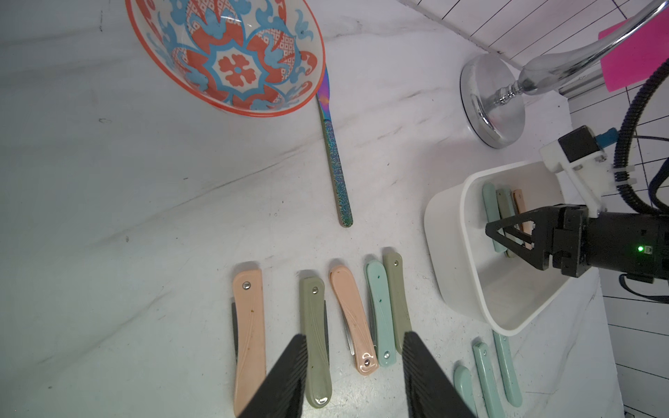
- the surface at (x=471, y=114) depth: 37 cm.
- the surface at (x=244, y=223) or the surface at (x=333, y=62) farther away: The surface at (x=333, y=62).
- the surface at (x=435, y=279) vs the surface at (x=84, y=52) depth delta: 13 cm.
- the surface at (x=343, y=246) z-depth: 24 cm.
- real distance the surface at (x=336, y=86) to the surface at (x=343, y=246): 16 cm.
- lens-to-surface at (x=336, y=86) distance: 26 cm.
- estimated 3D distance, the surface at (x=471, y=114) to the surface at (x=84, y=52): 43 cm.
